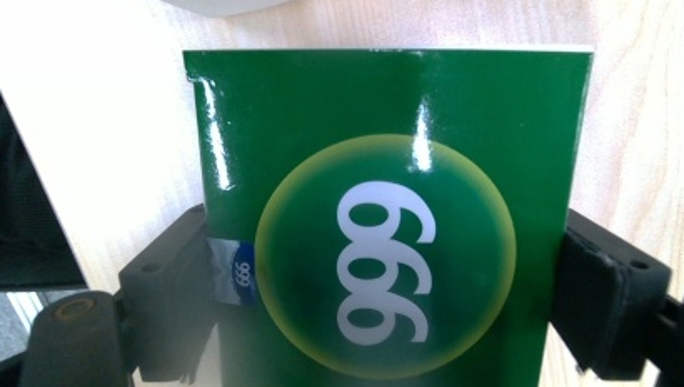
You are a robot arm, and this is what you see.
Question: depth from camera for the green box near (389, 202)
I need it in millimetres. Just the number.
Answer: 73

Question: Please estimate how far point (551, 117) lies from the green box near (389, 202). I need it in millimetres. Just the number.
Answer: 35

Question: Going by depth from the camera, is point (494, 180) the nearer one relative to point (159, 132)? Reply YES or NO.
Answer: YES

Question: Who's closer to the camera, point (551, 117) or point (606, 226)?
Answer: point (551, 117)

